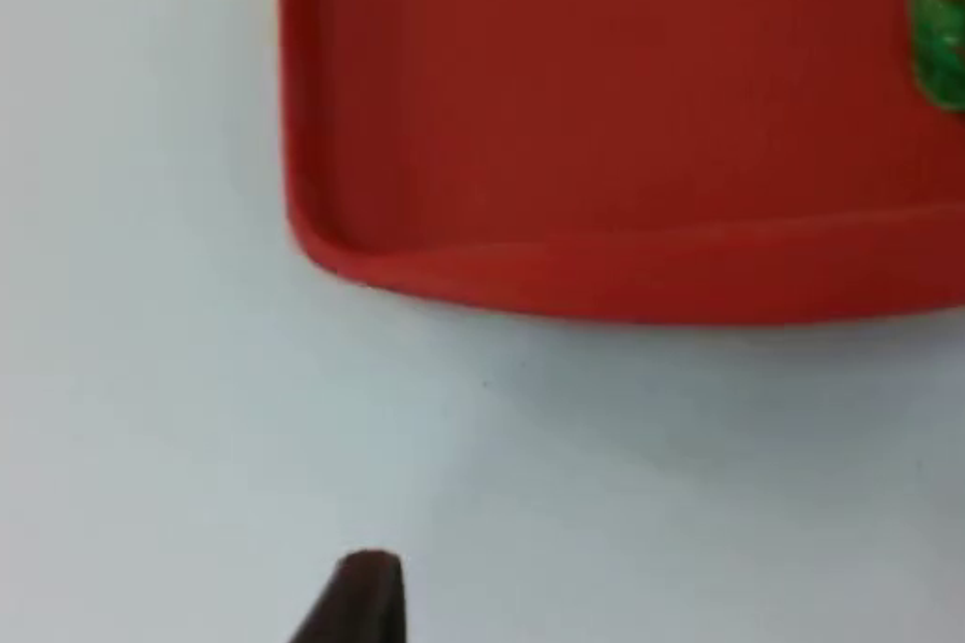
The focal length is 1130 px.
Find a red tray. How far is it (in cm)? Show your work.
Location: (598, 81)
Endpoints: (285, 81), (910, 81)
Size in pixels = 910 - 285 = 625 px
Actual size: about 16.7 cm
Distance from the camera = focal length * actual size / size in pixels = 1130 * 16.7 / 625 = 30.2 cm
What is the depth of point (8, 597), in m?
0.28
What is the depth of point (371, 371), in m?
0.29
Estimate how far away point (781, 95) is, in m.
0.30
